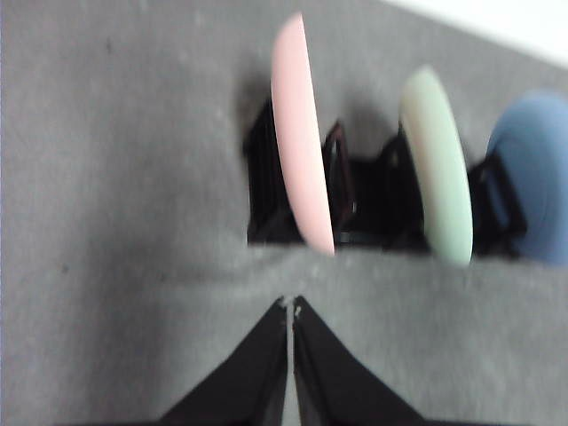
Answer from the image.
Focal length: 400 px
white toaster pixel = Not in this picture
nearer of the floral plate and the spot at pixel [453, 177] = Not in this picture
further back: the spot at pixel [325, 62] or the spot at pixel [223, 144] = The spot at pixel [325, 62]
